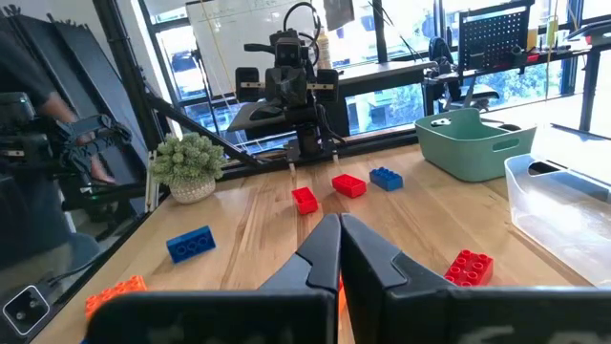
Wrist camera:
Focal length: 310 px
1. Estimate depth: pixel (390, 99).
312 centimeters.
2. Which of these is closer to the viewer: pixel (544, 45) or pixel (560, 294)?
Pixel (560, 294).
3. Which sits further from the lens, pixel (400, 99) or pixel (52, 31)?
Pixel (400, 99).
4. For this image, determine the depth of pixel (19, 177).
71 centimeters.
